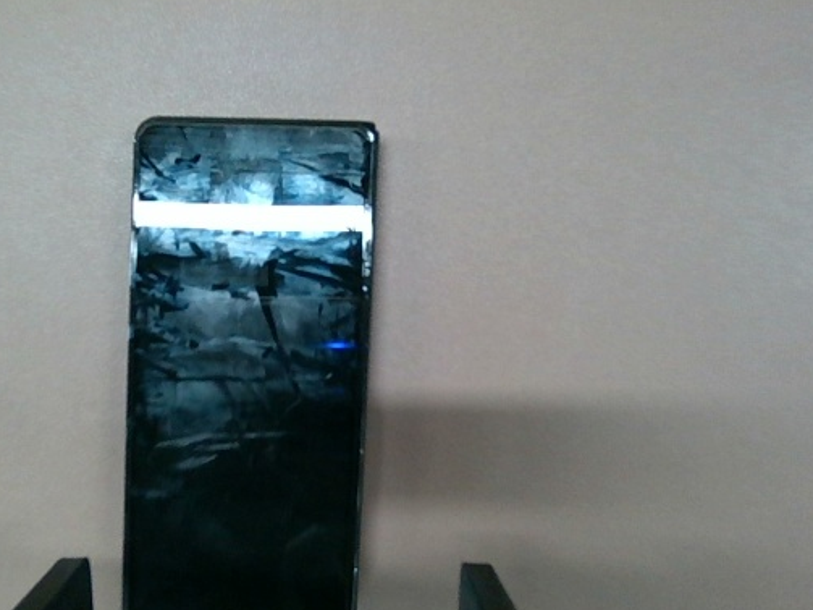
The phone seen at column 251, row 209: lateral and vertical shift needed to align the TCP? In cm, please. -> left 0.9 centimeters, up 9.8 centimeters
With 1 centimeter more along my pointing direction, would I still be short of the phone seen at column 251, row 209? -> yes
